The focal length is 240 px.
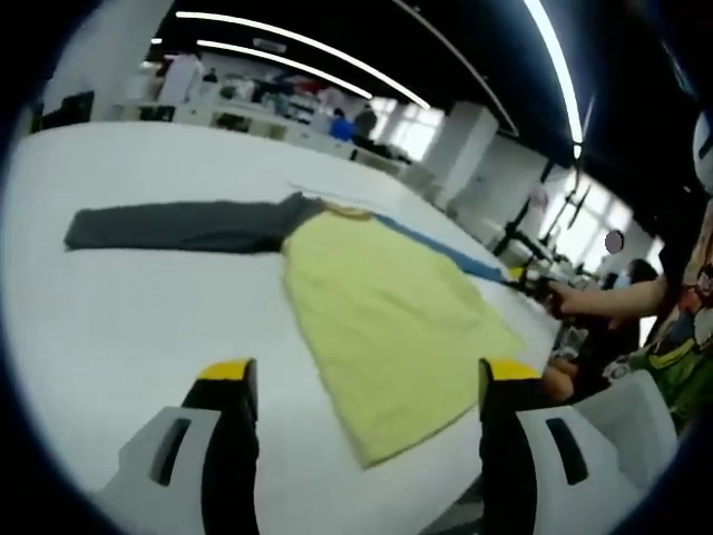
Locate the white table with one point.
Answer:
(134, 323)

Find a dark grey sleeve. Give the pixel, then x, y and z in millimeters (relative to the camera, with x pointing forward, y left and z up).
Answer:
[178, 226], at (217, 227, 42)

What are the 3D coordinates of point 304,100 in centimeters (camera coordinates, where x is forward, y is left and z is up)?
(462.2, 149.2, 388.2)

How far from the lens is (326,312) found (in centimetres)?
22.8

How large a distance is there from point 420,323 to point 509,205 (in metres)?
4.697

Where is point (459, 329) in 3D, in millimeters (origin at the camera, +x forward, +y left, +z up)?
(302, -129, -94)

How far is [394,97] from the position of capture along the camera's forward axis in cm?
506.0

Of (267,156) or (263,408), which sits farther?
(267,156)

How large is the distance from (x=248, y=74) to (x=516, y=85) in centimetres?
548.9

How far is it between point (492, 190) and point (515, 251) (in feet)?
9.487

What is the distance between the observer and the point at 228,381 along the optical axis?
0.252 ft

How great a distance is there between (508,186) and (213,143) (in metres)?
4.857

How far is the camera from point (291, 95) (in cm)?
445.4

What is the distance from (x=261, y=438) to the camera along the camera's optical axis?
0.107 meters

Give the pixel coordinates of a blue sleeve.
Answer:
(446, 252)

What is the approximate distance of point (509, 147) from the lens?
12.694 feet

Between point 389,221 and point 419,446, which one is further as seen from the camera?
point 389,221

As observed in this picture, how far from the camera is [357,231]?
421mm

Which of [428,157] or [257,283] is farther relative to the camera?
[428,157]

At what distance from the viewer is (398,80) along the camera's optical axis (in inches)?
166.88
